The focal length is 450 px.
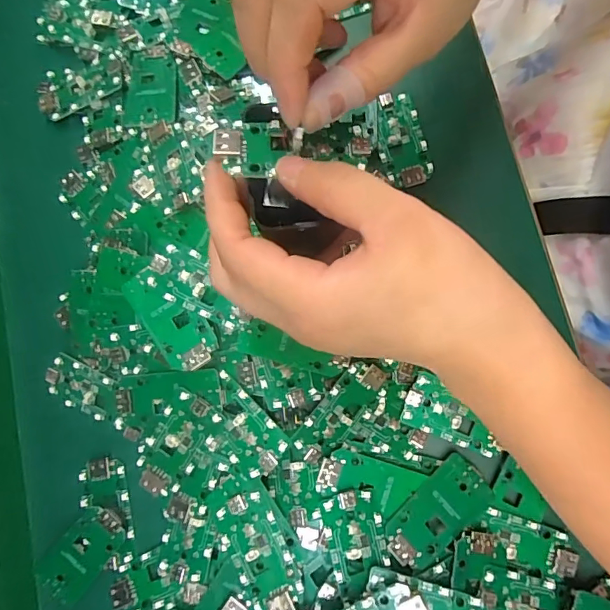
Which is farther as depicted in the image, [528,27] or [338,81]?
[528,27]

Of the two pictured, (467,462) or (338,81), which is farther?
(467,462)

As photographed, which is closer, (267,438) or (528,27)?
(267,438)

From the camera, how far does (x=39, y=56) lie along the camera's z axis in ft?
1.084

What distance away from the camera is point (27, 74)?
0.332 m

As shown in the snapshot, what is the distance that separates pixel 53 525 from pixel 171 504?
8.3 cm

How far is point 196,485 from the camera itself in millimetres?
258

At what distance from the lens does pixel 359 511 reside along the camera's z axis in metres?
0.246

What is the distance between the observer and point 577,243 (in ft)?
0.951

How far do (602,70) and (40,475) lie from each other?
0.438 metres

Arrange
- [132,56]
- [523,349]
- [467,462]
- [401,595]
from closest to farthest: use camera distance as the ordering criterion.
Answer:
[523,349], [401,595], [467,462], [132,56]

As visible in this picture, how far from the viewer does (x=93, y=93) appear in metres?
0.307

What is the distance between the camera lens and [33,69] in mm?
331

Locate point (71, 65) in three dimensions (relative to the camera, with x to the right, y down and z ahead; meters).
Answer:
(-0.166, -0.170, 0.323)

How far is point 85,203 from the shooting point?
306 millimetres

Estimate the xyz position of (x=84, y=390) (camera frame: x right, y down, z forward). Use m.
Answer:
(-0.137, 0.053, 0.283)

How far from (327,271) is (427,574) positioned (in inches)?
7.17

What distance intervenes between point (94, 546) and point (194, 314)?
0.509ft

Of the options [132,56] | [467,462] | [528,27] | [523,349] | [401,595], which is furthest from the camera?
[528,27]

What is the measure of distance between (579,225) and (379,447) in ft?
0.613

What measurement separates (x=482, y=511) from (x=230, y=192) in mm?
214

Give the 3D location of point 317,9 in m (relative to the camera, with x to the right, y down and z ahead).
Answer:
(0.004, -0.096, 0.148)

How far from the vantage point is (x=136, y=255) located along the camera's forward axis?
0.872 ft
